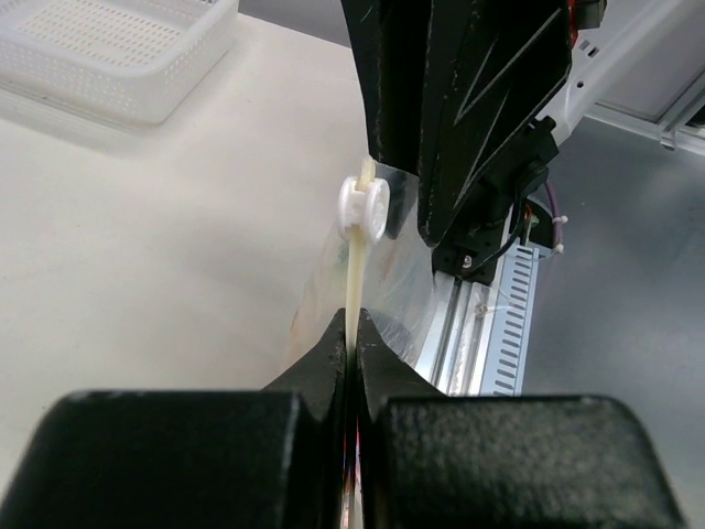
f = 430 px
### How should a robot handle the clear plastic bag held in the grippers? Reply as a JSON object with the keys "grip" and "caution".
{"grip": "Pinch the bag firmly along its top edge", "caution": "Avoid pulling hard, as the thin plastic could tear or slip"}

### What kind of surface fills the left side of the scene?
A plain white tabletop

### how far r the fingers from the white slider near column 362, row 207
5.1 centimetres

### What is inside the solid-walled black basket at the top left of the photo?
The basket at the top left is white with perforated walls, not black and solid, and no contents are visible in the part shown.

